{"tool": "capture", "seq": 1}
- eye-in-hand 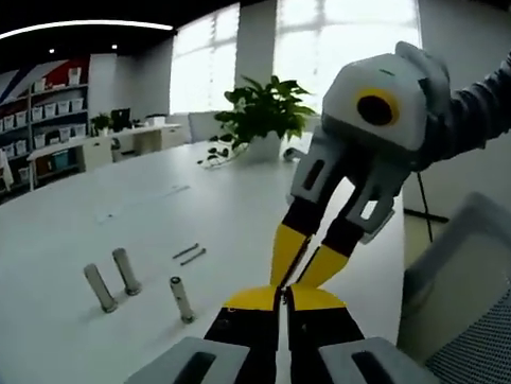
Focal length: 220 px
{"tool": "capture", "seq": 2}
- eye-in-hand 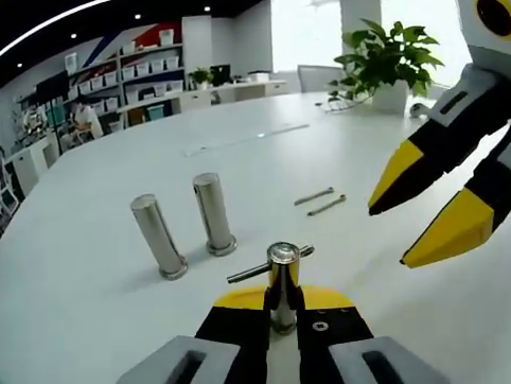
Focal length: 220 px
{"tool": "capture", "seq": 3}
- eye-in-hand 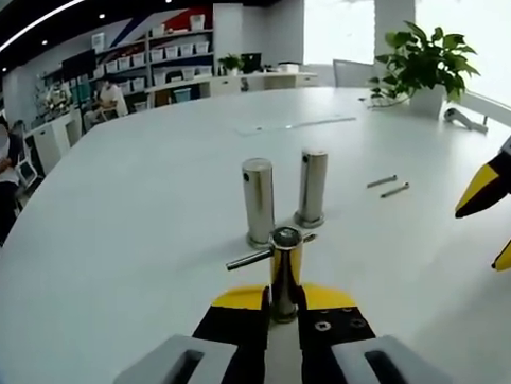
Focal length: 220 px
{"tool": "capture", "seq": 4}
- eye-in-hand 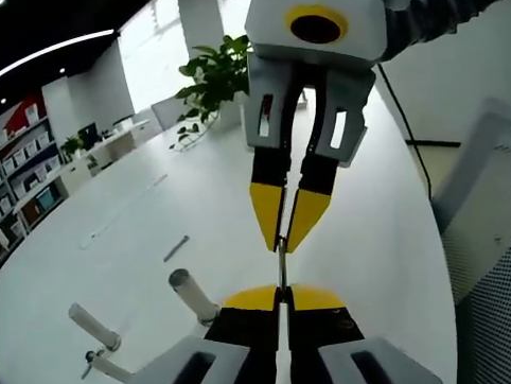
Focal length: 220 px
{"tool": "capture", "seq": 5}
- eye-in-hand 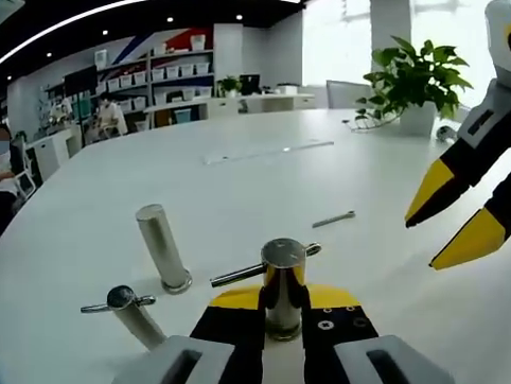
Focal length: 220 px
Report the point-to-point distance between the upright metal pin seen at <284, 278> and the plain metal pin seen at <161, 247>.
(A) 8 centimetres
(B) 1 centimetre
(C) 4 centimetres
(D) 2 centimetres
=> A
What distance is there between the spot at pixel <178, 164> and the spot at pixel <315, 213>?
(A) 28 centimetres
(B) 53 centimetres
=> A
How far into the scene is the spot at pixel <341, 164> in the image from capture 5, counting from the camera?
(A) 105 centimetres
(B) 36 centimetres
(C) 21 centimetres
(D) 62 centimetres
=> B
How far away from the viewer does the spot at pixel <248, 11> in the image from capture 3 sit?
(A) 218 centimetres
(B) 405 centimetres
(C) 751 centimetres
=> B
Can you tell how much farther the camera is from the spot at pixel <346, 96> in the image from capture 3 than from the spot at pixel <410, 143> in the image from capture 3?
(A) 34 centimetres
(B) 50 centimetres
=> B
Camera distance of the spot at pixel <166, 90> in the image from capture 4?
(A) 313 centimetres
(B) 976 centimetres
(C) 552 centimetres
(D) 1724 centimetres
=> A
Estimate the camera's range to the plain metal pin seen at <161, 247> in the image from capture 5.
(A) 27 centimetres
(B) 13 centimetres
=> B
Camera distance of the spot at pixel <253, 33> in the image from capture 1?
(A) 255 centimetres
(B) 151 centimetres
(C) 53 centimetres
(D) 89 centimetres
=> A
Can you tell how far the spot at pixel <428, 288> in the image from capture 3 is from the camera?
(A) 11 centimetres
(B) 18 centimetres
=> A
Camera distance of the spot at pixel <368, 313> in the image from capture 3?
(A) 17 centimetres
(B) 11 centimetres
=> B
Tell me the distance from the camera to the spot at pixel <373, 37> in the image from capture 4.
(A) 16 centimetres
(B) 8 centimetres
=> B
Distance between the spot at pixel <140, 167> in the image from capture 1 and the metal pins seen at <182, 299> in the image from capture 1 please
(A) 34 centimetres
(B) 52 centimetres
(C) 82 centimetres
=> C
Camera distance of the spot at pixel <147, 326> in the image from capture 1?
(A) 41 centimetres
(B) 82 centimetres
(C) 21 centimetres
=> C
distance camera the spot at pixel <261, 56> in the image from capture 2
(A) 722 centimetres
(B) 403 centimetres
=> B
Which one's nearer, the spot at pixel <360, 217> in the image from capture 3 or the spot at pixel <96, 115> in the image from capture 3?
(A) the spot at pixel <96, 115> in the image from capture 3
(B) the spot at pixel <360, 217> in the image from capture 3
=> B
